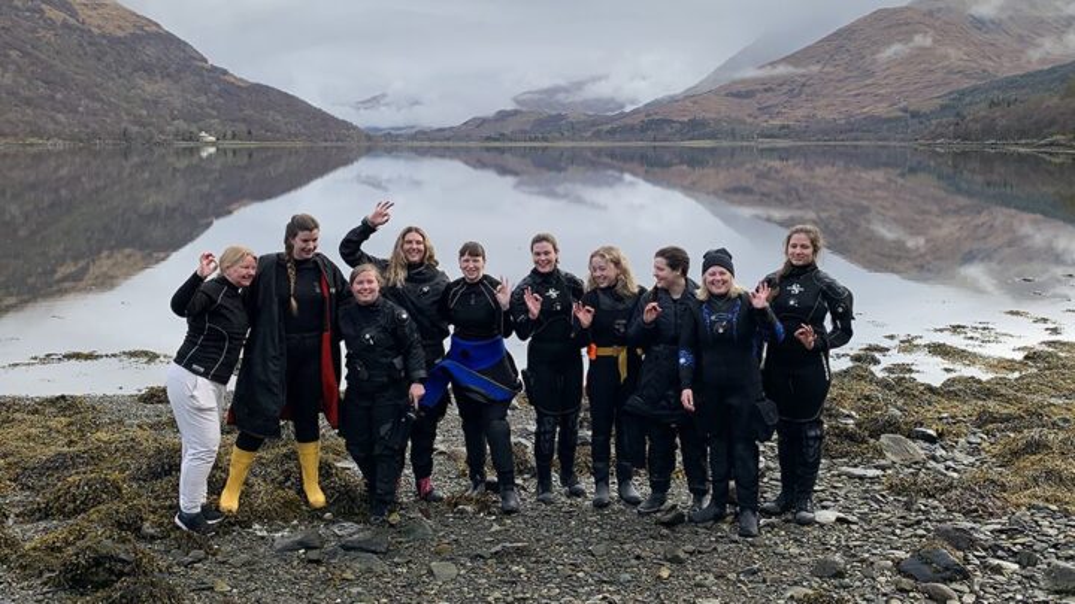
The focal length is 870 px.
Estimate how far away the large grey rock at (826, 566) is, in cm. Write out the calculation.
Edges: (810, 568), (846, 568)
Real span ≈ 31.3 cm
Span in pixels = 846 − 810 = 36 px
Distance = focal length × real span / span in pixels = 870 × 31.3 / 36 = 756.4 cm
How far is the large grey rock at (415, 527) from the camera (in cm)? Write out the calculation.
Edges: (400, 529), (435, 529)
Real span ≈ 33.9 cm
Span in pixels = 435 − 400 = 35 px
Distance = focal length × real span / span in pixels = 870 × 33.9 / 35 = 842.7 cm
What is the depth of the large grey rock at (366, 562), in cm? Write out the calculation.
Edges: (351, 560), (386, 565)
Real span ≈ 32.8 cm
Span in pixels = √((386 − 351)² + (565 − 560)²) = 35 px
Distance = focal length × real span / span in pixels = 870 × 32.8 / 35 = 815.3 cm
